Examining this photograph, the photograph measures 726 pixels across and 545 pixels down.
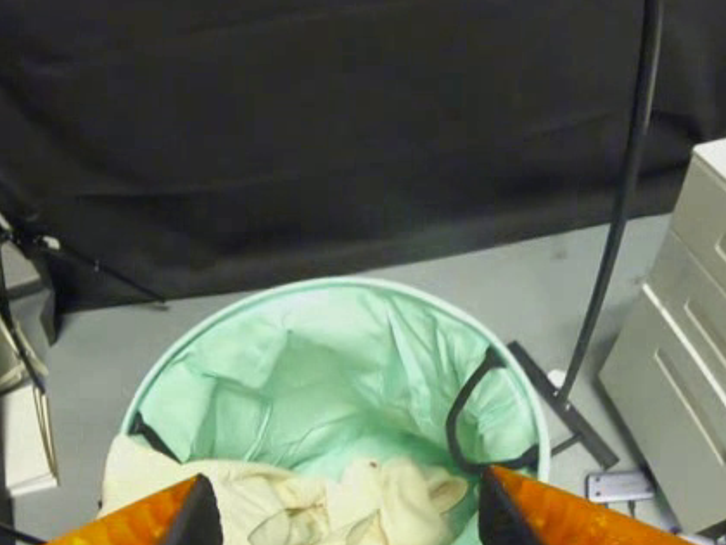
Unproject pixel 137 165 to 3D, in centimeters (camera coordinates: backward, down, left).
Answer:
(-95.8, -22.4, 42.3)

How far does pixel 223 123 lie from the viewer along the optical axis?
0.93 m

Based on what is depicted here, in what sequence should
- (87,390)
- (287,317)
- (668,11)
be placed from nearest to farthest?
(287,317), (668,11), (87,390)

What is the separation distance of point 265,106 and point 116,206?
379 millimetres

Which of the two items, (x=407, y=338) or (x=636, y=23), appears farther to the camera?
(x=636, y=23)

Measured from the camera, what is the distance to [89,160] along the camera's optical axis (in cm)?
92.3

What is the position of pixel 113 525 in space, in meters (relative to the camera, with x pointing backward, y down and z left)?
(-0.116, 0.074, 0.061)

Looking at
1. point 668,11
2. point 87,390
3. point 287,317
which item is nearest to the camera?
point 287,317

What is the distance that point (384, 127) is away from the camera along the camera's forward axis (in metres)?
0.98

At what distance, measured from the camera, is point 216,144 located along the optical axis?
0.96m

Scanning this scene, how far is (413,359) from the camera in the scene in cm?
64.2

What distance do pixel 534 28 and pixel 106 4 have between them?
2.407ft

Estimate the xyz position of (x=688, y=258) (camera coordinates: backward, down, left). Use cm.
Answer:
(-63.4, -1.2, -42.7)

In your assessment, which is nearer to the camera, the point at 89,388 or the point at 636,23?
the point at 636,23

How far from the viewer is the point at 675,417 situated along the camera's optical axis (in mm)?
732

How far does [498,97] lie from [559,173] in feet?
0.92

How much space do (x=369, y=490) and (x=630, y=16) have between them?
1021 millimetres

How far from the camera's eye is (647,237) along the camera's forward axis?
3.867ft

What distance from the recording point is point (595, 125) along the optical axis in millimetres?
1050

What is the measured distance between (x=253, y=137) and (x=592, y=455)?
0.90 metres

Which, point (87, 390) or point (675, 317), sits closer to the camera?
point (675, 317)

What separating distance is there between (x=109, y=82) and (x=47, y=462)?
2.877 ft

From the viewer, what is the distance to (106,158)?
930mm
